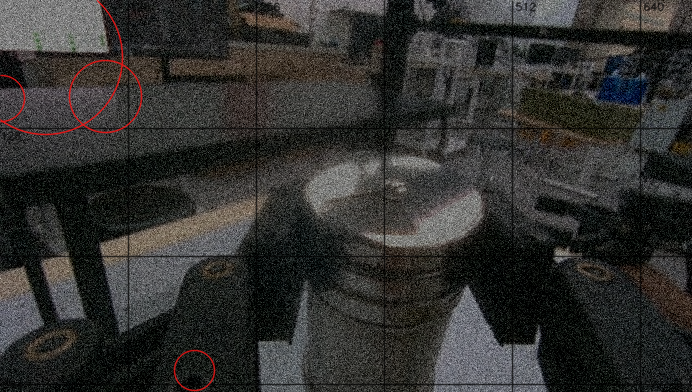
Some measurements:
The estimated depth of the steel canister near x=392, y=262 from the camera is seven centimetres.
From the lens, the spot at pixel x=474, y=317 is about forty centimetres away.
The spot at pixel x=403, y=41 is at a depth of one hundred forty-three centimetres.
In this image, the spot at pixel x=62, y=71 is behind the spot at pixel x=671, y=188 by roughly one hundred fifty-four centimetres.
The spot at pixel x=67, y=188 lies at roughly fifteen centimetres from the camera.
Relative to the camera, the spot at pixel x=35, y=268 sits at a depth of thirty-one centimetres.
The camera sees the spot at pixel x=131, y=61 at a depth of two hundred ten centimetres.
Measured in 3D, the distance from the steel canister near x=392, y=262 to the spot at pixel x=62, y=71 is two hundred fifty-four centimetres.
